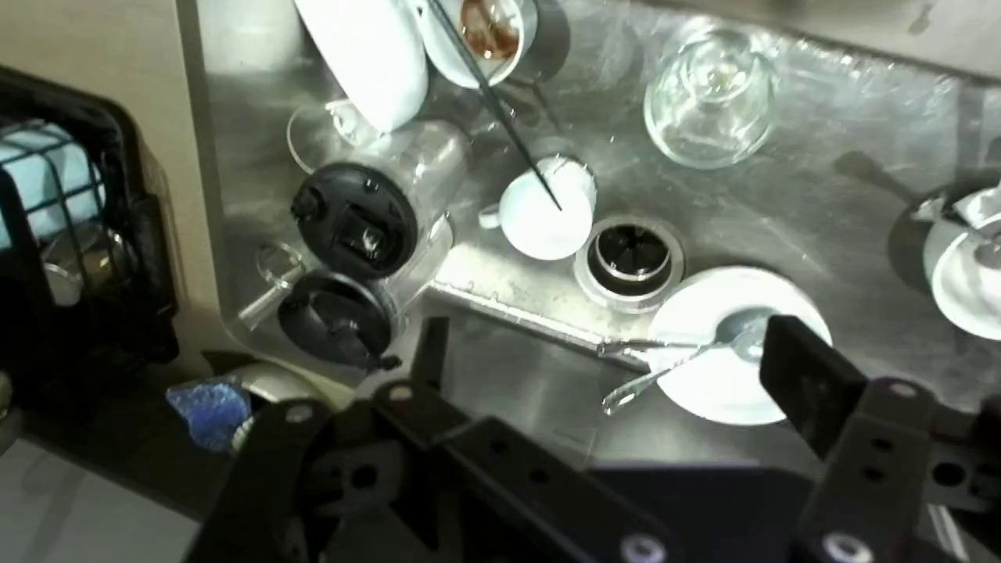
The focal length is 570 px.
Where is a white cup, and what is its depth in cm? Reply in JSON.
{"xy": [536, 231], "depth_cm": 55.6}
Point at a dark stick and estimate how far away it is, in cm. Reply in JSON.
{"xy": [508, 128], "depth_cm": 55.9}
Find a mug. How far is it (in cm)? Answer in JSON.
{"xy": [528, 35], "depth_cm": 50.4}
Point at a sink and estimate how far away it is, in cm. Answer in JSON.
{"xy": [822, 235], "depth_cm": 54.5}
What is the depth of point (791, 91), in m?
0.493
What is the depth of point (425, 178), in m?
0.490
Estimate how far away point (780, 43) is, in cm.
47.5
